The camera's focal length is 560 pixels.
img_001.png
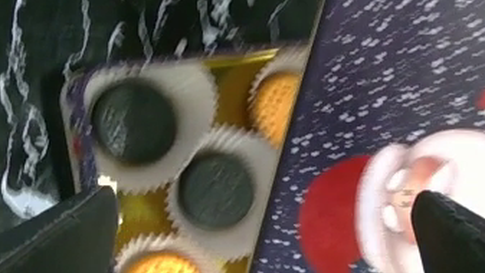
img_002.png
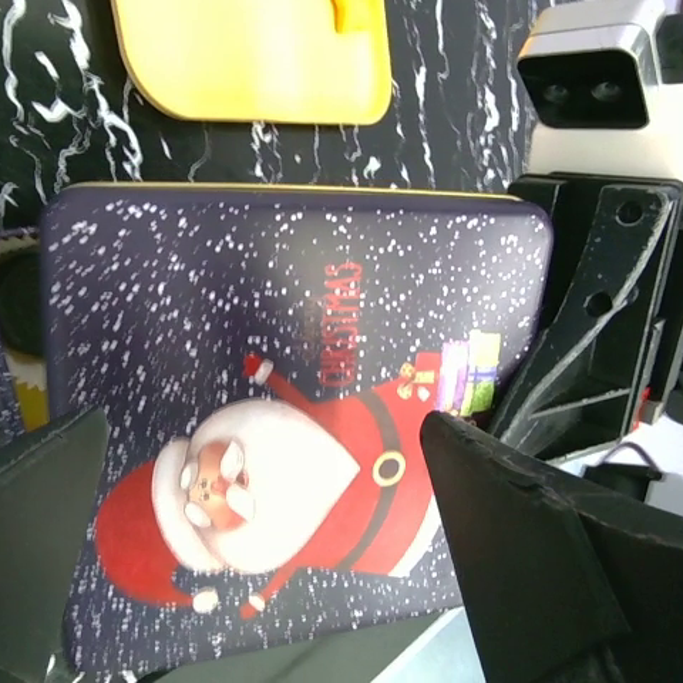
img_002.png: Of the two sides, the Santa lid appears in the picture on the left.
